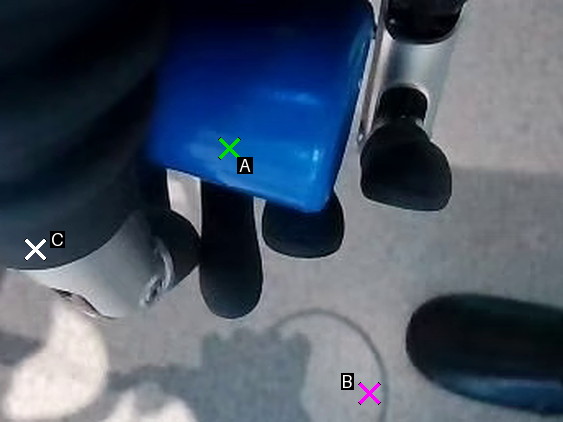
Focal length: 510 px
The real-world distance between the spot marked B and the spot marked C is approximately 36.6 cm.
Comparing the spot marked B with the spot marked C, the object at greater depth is the spot marked B.
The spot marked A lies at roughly 9.2 cm from the camera.
